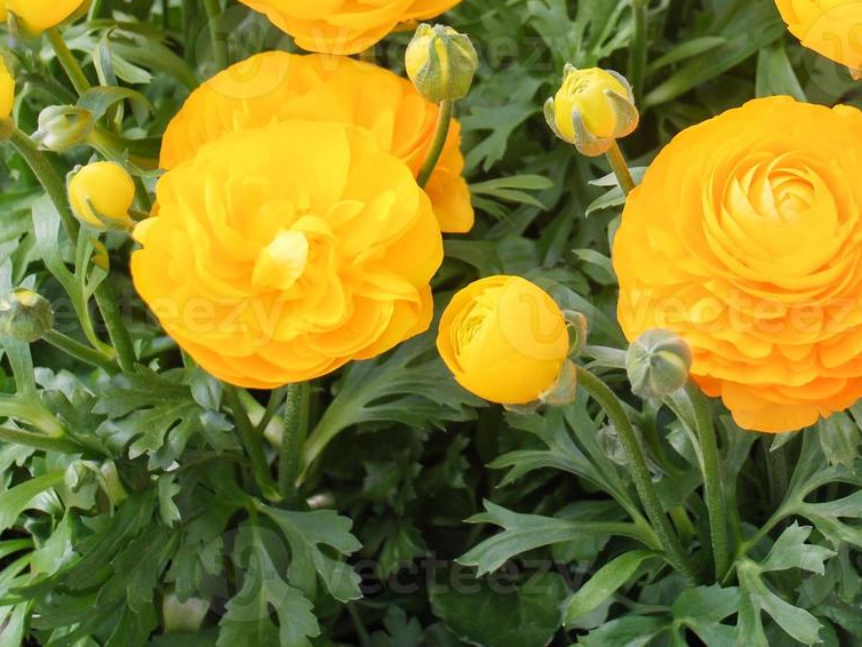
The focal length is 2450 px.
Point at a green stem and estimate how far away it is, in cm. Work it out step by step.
Position in the image: (639, 471)
Opposite edges: (585, 368), (689, 581)
Size in pixels = √((689 − 585)² + (581 − 368)²) = 237 px
True size ≈ 5.5 cm
Depth = focal length × true size / size in pixels = 2450 × 5.5 / 237 = 56.9 cm
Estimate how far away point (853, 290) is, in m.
0.52
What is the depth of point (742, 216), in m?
0.53
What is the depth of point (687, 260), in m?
0.53
